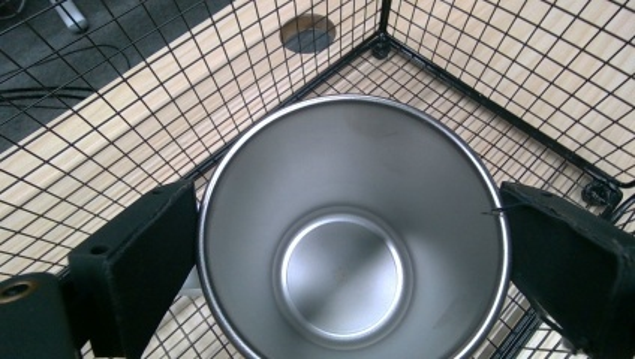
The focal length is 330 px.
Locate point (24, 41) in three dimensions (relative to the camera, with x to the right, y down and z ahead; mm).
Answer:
(-1109, -526, 1224)

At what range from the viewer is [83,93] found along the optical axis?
1.04 meters

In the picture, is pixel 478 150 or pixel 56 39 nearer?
pixel 478 150

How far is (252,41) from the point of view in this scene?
11.17 inches

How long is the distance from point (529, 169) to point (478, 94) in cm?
6.4

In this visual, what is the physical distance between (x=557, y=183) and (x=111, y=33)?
4.833 ft

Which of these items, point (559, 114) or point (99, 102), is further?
point (99, 102)

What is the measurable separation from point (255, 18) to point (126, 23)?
121.8 cm

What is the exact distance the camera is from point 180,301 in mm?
189

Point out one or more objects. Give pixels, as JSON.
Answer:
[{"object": "shiny steel cup", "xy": [352, 247]}]

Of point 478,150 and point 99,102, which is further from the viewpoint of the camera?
point 99,102

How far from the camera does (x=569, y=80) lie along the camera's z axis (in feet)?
0.80

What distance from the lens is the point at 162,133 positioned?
24.6 centimetres

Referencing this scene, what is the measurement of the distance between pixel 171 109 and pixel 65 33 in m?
1.38

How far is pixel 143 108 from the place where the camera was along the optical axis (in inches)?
10.16

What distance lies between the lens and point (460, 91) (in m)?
0.24

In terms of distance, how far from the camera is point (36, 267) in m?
0.20

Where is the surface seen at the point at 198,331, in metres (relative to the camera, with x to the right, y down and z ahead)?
(-0.067, 0.085, 0.182)
